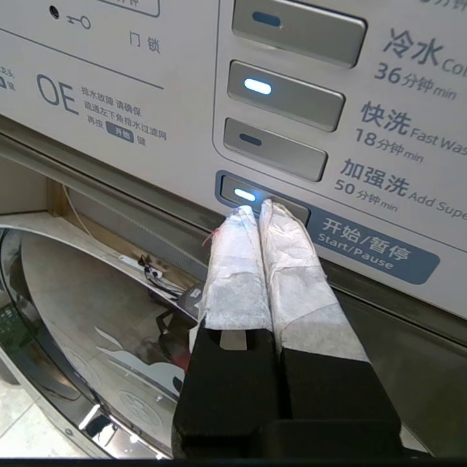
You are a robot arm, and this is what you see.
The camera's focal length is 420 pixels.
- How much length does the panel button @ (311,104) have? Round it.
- About 3 cm.
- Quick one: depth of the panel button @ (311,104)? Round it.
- About 10 cm.
